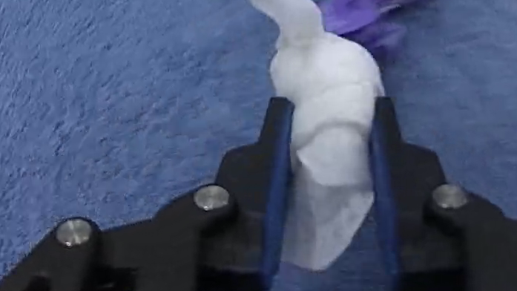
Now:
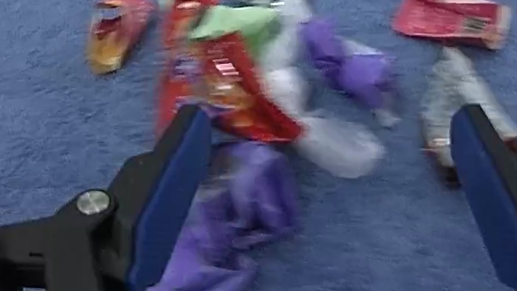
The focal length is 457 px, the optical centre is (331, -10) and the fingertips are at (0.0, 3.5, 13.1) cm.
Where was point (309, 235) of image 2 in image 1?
[443, 3]
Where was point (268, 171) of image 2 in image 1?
out of view
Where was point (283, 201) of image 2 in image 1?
out of view
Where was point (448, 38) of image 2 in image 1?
out of view
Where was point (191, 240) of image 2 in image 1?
[352, 0]
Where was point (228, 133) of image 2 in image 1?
out of view
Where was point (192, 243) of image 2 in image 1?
[353, 1]
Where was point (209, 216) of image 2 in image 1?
out of view
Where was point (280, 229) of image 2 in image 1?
out of view
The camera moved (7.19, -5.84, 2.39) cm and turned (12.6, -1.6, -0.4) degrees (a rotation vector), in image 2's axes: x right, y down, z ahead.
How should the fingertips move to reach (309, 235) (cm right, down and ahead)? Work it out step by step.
Same point in image 1: (443, 3)
Lens distortion: large, but it has little effect on this depth
Without the rotation = (443, 3) rotated by (-12.6, 1.6, 0.4) degrees = (460, 107)
Shift in x = 460 - 309 = 151 px
Pixels from centre = 460 - 331 = 129 px
Depth = (focal length * move right - pixels from centre * move ahead) / shift = (457 * 7.19 - 129 * 2.39) / 151 = (3285.83 - 308.31) / 151 = 2977.52 / 151 = 19.7 cm
Right of the camera: about -1.1 cm
Down from the camera: about 11.8 cm
Offset = (right, down, depth) - fingertips = (-1.1, 11.8, 19.7) - (0.0, 3.5, 13.1) = (-1.1, 8.3, 6.6) cm
Between the fingers? no
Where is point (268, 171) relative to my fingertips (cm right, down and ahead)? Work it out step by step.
Same point in image 1: out of view, so can't triangulate
Depth by eye: about 17.8 cm
Right of the camera: about -2.6 cm
Down from the camera: about 7.5 cm
Offset = (right, down, depth) - fingertips = (-2.6, 7.5, 17.8) - (0.0, 3.5, 13.1) = (-2.6, 4.0, 4.7) cm
Between the fingers? no
